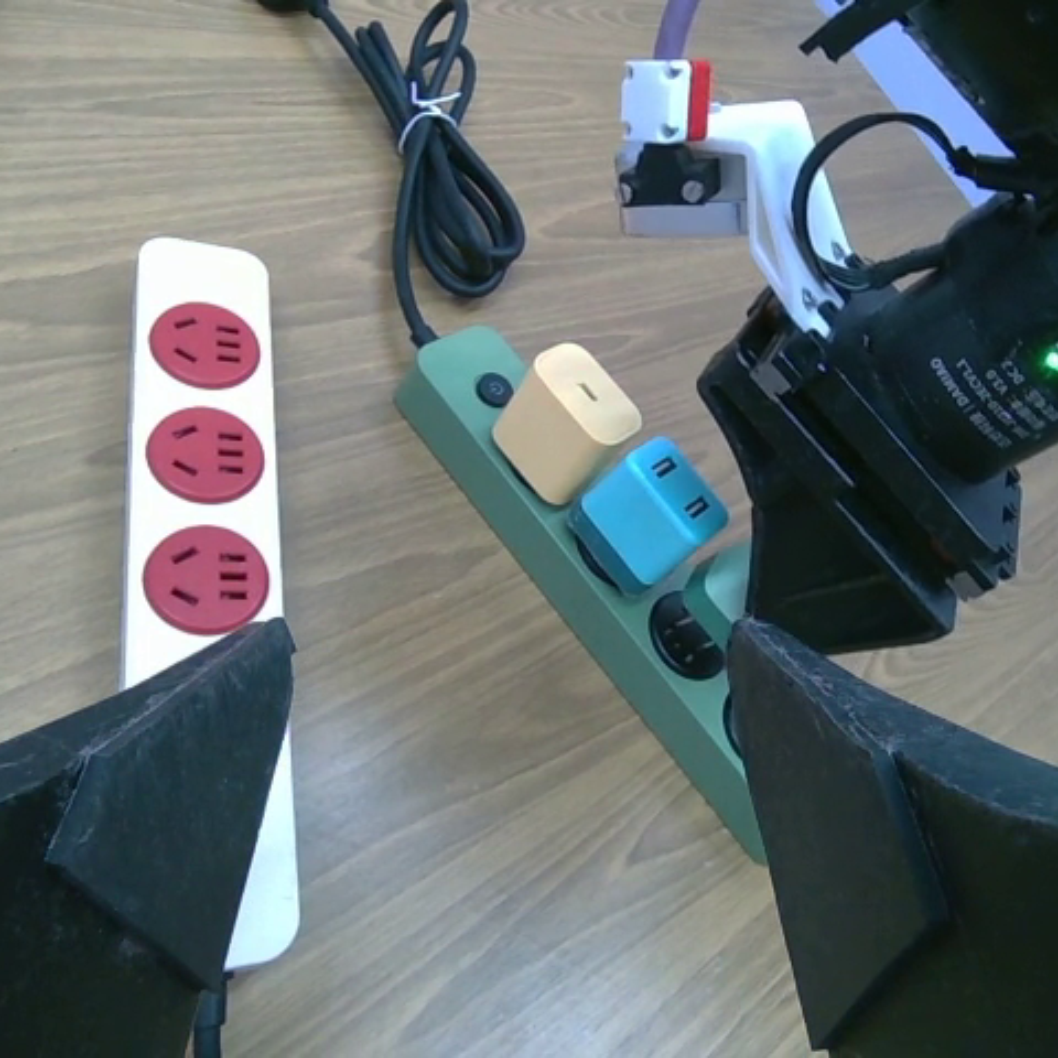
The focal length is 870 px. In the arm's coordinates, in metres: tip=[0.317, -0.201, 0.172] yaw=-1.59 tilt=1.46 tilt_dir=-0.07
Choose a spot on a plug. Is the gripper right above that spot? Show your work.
Plug: pixel (653, 512)
Spot straight below the gripper: (325, 837)
Offset right in the picture ≈ 0.084 m
Offset up in the picture ≈ 0.100 m
Picture right, in the arm's axes = (cos(yaw), sin(yaw)) = (cos(-1.59), sin(-1.59)) = (-0.019, -1.000)
Picture up, in the arm's axes = (-sin(yaw), cos(yaw)) = (1.000, -0.019)
Move = offset right * picture right + offset up * picture up = 0.084 * (-0.019, -1.000) + 0.100 * (1.000, -0.019) = (0.098, -0.086) m
New position = tip + move = (0.317, -0.201) + (0.098, -0.086) = (0.415, -0.287) m
Distance to move = sqrt(0.098^2 + (-0.086)^2) = 0.130 m
Lined up (within 0.02 m)? 0.130 >= 0.02, so no
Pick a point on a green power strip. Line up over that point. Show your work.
Green power strip: pixel (437, 397)
Spot straight below the gripper: (325, 837)
Offset right in the picture ≈ 0.017 m
Offset up in the picture ≈ 0.163 m
Picture right, in the arm's axes = (cos(yaw), sin(yaw)) = (cos(-1.59), sin(-1.59)) = (-0.019, -1.000)
Picture up, in the arm's axes = (-sin(yaw), cos(yaw)) = (1.000, -0.019)
Move = offset right * picture right + offset up * picture up = 0.017 * (-0.019, -1.000) + 0.163 * (1.000, -0.019) = (0.163, -0.020) m
New position = tip + move = (0.317, -0.201) + (0.163, -0.020) = (0.480, -0.221) m
Distance to move = sqrt(0.163^2 + (-0.020)^2) = 0.164 m
Already lined up (within 0.02 m)? 0.164 >= 0.02, so no
